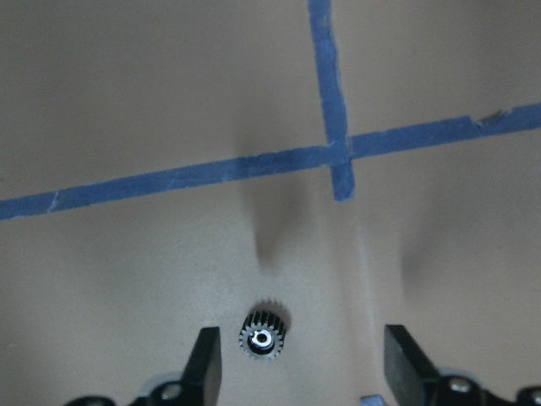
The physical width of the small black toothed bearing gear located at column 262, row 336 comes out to 2.1 cm.
